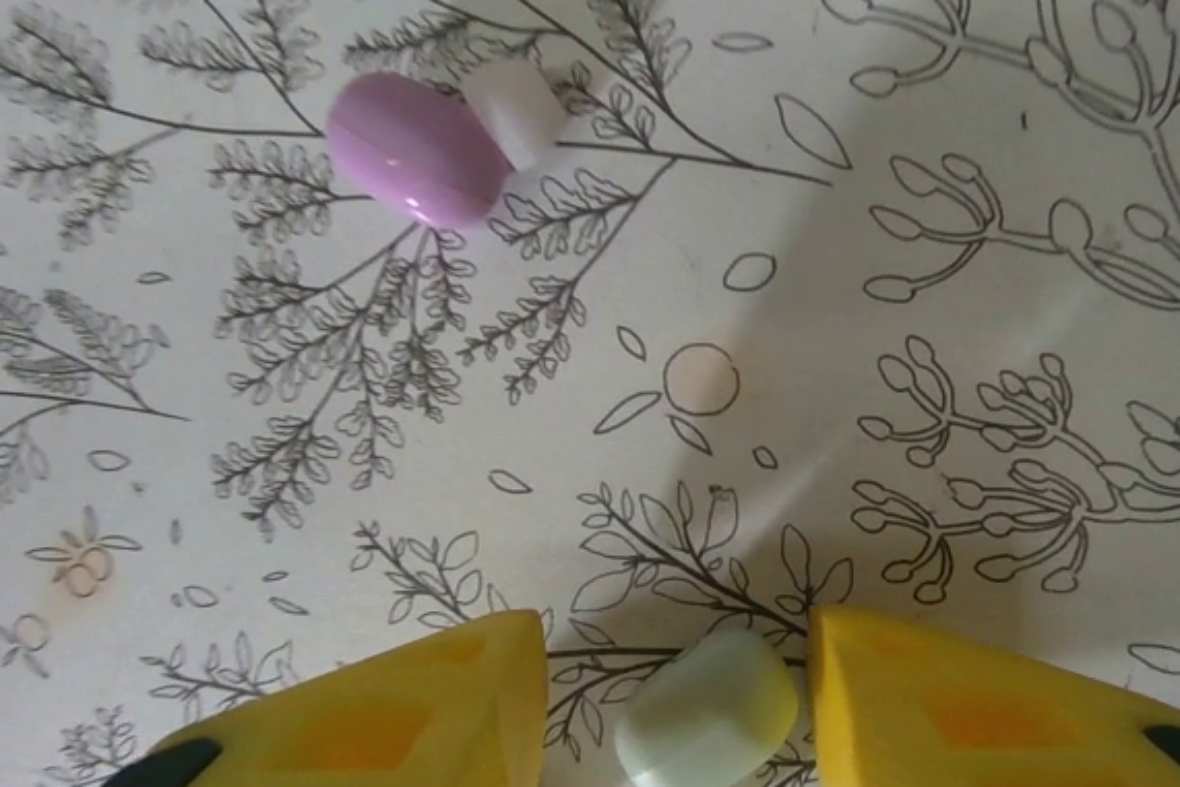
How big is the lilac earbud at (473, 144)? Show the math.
Real span ≈ 2.6 cm
Edges: (331, 157), (557, 137)
Span in the image = √((557 - 331)² + (157 - 137)²) = 227 px
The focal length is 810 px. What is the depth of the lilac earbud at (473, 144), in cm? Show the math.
Distance from the camera = focal length · real span / span in the image = 810 · 2.6 / 227 = 9.3 cm
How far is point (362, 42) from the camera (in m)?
0.102
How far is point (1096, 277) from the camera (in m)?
0.086
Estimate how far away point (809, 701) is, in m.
0.096
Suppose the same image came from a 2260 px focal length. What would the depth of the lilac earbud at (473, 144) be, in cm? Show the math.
Distance from the camera = focal length · real span / span in the image = 2260 · 2.6 / 227 = 25.9 cm
